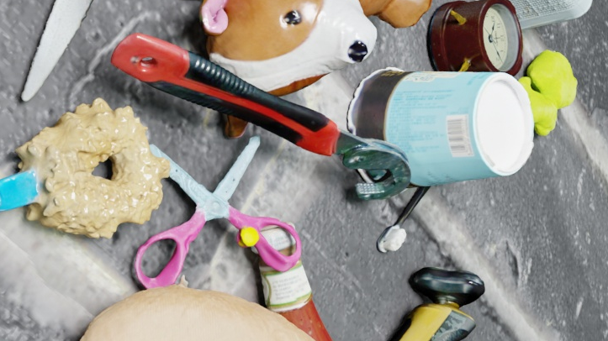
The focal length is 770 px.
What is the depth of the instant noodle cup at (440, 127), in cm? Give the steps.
Edge pixels: (347, 125), (534, 132)
Actual size ≈ 15.2 cm
Apparent size = √((534 - 347)² + (132 - 125)²) = 187 px
Depth = focal length · actual size / apparent size = 770 · 15.2 / 187 = 62.6 cm
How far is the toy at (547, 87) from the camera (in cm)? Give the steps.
Edge pixels: (533, 59), (554, 127)
Actual size ≈ 7.6 cm
Apparent size = √((554 - 533)² + (127 - 59)²) = 71 px
Depth = focal length · actual size / apparent size = 770 · 7.6 / 71 = 82.4 cm
